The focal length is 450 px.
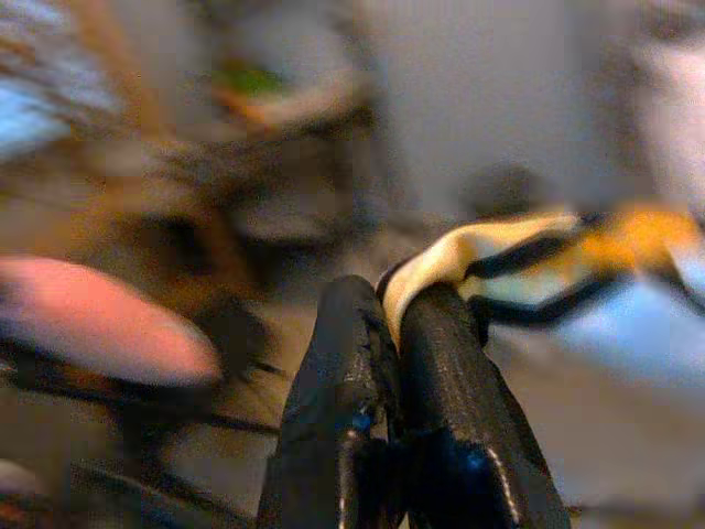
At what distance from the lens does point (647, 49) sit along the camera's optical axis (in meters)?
0.926

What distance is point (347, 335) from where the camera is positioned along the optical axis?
2.77 inches

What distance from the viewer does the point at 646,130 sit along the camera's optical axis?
102.7cm

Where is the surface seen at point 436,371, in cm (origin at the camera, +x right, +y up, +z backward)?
(1.2, -1.6, -6.5)

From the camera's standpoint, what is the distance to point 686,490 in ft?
2.657

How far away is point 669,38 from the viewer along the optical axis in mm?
901

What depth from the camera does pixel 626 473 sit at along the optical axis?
845mm

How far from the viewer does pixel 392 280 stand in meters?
0.088

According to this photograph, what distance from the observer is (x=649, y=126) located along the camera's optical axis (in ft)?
3.336

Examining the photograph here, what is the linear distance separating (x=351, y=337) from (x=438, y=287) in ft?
0.080

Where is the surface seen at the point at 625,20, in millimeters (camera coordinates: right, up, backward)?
(573, 504, -929)

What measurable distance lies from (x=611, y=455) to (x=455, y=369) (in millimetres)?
1008

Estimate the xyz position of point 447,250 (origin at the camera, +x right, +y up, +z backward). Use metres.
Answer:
(0.019, 0.002, -0.090)

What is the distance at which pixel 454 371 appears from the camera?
64mm
